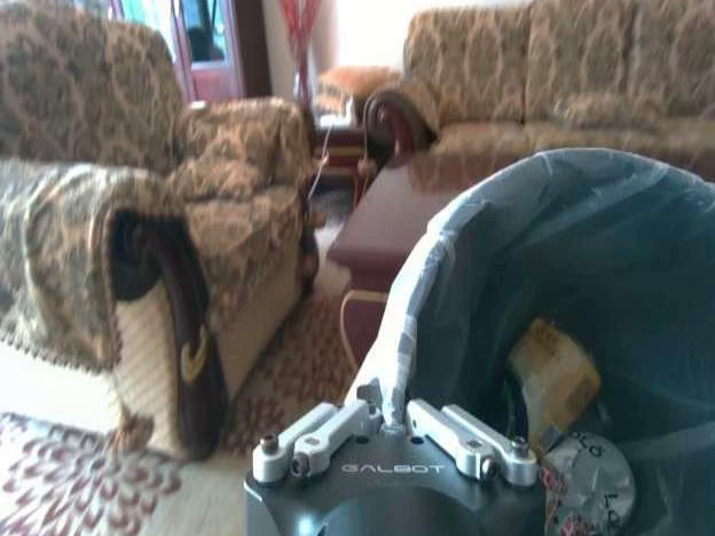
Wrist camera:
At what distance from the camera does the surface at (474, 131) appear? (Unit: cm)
209.6 centimetres

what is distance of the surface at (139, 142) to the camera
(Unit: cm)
150.8 centimetres

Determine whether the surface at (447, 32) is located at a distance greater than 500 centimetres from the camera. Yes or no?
no

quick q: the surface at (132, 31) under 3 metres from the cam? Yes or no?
yes

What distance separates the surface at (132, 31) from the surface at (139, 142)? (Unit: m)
0.365 metres

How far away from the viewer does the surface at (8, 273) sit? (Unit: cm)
78.9 centimetres

